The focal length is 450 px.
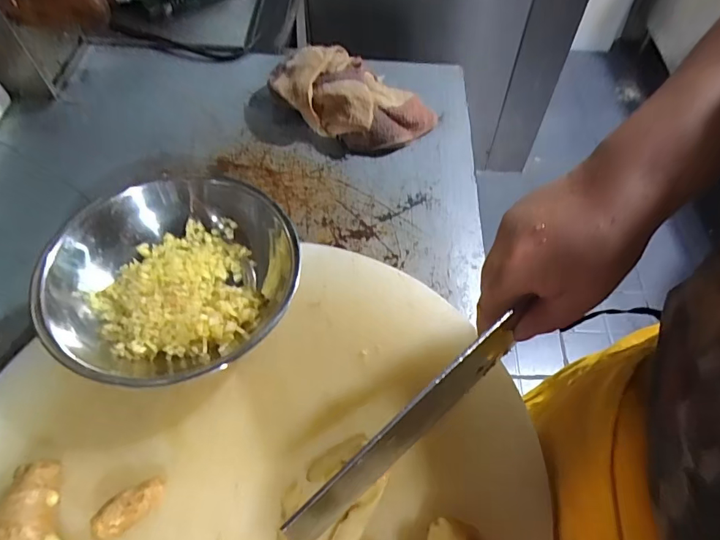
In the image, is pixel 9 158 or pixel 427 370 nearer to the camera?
pixel 427 370

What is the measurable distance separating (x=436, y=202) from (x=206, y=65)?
0.396m

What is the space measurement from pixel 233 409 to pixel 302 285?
0.119m

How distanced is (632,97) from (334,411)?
2169mm

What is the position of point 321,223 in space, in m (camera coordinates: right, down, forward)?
(-0.041, -0.048, 0.507)

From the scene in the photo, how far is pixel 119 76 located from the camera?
25.85 inches

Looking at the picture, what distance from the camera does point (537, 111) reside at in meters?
1.544

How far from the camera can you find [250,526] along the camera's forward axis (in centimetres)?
29.1

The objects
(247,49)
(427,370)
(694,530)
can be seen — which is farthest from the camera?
(247,49)

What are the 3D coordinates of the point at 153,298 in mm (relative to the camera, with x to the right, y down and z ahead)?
(-159, 24, 363)

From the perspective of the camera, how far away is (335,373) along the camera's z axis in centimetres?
35.6

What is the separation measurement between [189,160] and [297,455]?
39.0 centimetres

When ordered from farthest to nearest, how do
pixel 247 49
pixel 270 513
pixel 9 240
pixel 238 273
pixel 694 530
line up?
1. pixel 247 49
2. pixel 9 240
3. pixel 238 273
4. pixel 270 513
5. pixel 694 530

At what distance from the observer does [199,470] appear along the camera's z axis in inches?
12.26

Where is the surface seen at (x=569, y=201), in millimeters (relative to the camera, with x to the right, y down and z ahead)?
(112, -36, 237)

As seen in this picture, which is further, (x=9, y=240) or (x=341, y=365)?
(x=9, y=240)

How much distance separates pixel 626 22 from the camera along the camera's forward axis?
7.109 ft

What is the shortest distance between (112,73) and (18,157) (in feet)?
0.578

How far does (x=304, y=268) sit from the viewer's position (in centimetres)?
40.9

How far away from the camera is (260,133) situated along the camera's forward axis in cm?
59.1

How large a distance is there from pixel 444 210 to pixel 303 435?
306mm

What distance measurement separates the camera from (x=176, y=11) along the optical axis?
72.2cm
